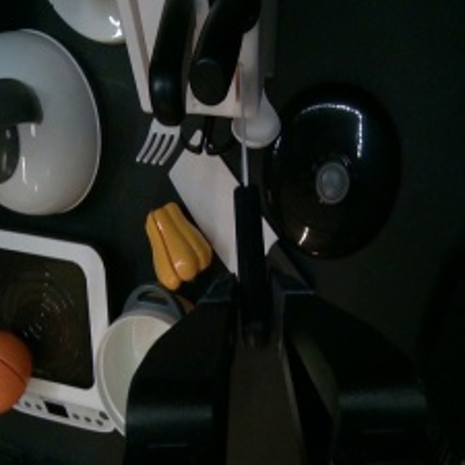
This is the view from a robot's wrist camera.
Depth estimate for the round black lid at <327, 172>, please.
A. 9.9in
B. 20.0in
A
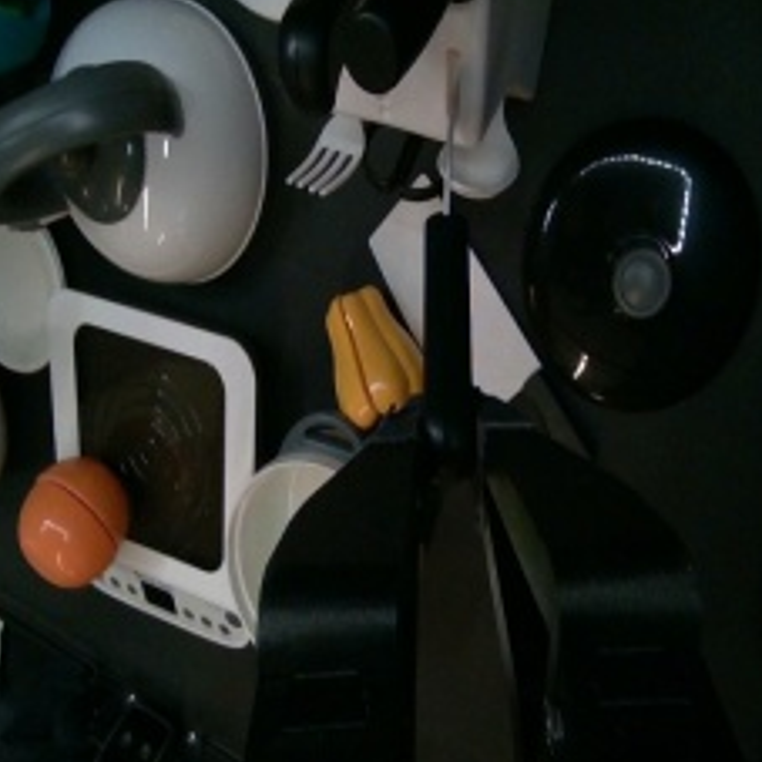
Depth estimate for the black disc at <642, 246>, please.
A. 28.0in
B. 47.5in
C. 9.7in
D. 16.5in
C
